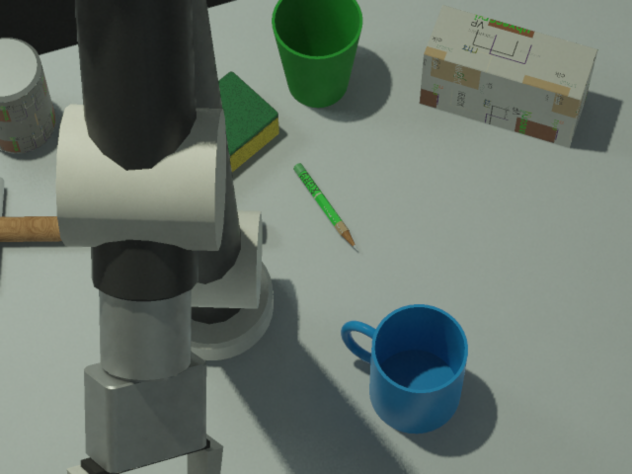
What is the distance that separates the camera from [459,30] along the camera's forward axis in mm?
1775

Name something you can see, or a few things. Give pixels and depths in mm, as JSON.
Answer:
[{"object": "cup", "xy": [317, 39], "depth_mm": 1846}, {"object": "box", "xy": [506, 75], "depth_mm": 1751}]

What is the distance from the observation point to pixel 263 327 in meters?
1.712

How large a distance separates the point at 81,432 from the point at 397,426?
0.981ft

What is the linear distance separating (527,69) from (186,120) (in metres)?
0.732

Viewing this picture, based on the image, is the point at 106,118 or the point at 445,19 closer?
the point at 106,118

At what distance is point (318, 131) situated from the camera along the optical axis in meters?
1.834

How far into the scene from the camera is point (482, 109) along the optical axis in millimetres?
1815

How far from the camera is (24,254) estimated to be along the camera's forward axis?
1772 mm

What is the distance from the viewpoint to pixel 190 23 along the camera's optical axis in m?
1.062

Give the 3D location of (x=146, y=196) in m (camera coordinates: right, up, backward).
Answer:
(-0.103, 0.025, -1.089)

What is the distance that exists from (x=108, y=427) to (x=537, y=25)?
89.3 cm

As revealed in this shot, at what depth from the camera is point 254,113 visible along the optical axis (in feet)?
5.897

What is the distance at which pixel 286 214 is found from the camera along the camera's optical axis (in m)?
1.791

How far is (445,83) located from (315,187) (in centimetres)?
16.8

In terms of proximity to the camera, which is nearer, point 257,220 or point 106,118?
point 106,118

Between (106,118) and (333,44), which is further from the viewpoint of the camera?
(333,44)

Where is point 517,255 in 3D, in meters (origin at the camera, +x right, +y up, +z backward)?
(0.200, -0.018, -1.769)
